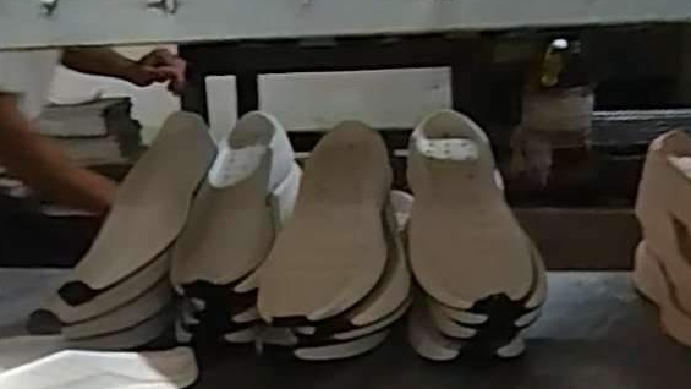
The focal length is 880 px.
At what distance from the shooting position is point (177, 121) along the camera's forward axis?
0.998m

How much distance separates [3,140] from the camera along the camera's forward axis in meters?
1.441

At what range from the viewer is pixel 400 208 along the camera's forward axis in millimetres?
1046

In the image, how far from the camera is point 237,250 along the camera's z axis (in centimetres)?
91.3

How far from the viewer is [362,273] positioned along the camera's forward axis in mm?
858

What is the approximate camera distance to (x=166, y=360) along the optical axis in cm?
65.5

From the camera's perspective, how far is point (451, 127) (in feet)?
3.262

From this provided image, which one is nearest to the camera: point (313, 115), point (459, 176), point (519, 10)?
point (519, 10)

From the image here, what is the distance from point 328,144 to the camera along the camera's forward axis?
1.013 metres

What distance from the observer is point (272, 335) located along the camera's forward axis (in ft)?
2.732

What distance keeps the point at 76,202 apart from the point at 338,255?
0.815 metres

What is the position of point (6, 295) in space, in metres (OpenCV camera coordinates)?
(-0.437, 0.130, 1.137)

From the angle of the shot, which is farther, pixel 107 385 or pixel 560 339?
pixel 560 339

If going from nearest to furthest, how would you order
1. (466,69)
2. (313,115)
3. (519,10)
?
(519,10) < (466,69) < (313,115)

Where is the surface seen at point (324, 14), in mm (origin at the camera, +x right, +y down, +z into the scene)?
(-10, -85, 409)

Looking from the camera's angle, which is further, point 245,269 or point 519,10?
point 245,269

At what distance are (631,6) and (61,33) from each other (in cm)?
27.4

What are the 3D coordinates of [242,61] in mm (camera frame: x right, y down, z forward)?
(-204, -264, 1732)

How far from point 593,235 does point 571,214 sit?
0.184 ft

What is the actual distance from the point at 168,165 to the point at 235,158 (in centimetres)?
9.0

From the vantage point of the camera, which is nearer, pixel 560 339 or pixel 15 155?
pixel 560 339

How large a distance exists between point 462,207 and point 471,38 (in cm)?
85.2

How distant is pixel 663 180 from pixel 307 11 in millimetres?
650
